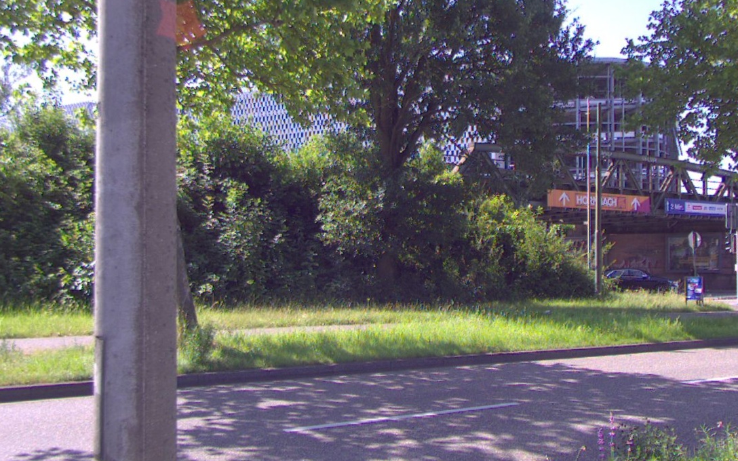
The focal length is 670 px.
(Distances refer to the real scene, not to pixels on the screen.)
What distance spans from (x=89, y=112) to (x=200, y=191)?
2435 cm

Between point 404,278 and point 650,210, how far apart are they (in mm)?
27183

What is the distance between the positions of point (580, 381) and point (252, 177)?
19.9 metres

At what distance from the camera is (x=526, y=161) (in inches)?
875

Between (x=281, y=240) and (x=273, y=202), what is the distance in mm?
2987

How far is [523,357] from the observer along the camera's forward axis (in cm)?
1140

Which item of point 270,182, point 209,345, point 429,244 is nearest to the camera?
point 209,345

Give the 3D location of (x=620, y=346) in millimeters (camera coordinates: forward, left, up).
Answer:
(12911, -4906, -2188)

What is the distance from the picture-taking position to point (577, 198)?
41382 mm

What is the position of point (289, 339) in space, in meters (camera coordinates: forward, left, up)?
(11.27, 1.34, -1.79)

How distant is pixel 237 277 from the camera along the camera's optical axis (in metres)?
23.2

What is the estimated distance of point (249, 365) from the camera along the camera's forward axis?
938 cm

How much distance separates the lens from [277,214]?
83.0ft

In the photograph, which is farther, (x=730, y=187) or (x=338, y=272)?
(x=730, y=187)

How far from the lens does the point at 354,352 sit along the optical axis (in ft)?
34.0

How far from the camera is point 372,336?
12069 mm

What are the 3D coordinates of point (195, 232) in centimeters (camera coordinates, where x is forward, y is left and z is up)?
(2368, 613, -10)

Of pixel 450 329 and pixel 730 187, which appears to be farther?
pixel 730 187

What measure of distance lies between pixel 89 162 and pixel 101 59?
26 cm

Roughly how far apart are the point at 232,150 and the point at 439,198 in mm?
8317

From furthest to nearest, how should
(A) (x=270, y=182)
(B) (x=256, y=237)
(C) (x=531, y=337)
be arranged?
1. (A) (x=270, y=182)
2. (B) (x=256, y=237)
3. (C) (x=531, y=337)

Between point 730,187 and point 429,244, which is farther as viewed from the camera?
point 730,187

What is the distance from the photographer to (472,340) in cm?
1200
